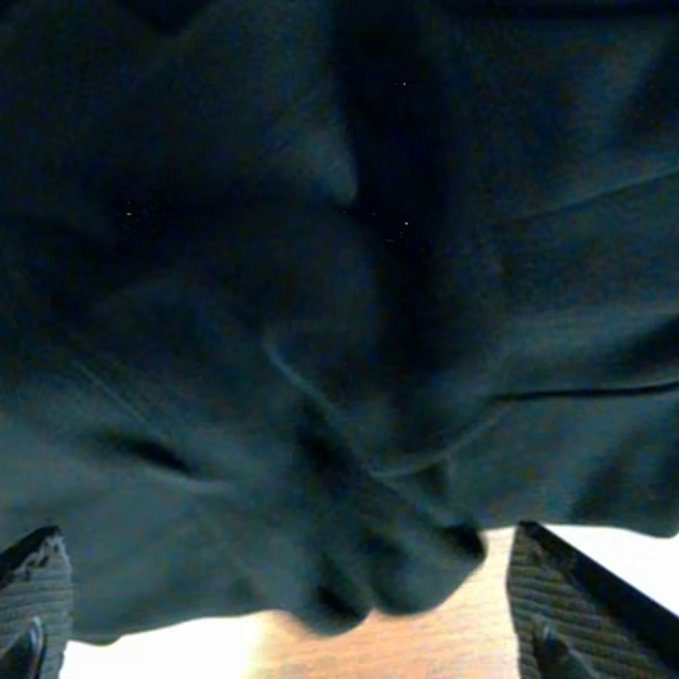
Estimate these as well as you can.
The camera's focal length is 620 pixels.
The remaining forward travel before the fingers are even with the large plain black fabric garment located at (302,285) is 7 cm.
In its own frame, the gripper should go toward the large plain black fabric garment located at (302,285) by 0 cm to the right and 2 cm up.
